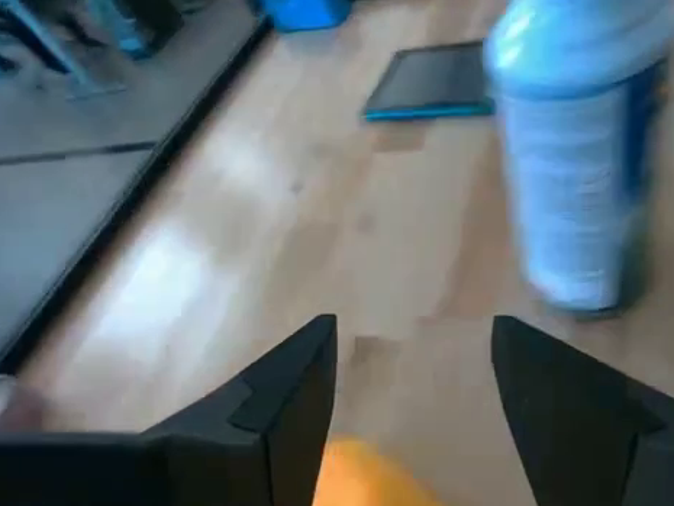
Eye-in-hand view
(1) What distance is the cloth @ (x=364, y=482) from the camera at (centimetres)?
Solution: approximately 21.4 centimetres
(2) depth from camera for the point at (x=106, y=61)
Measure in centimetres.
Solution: approximately 400.3 centimetres
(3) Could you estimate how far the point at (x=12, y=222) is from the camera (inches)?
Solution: approximately 111.1 inches
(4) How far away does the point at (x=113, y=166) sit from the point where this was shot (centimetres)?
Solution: approximately 276.6 centimetres
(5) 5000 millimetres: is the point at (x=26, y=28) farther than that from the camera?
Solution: no
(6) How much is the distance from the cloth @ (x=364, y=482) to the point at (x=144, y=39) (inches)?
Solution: approximately 162.5 inches
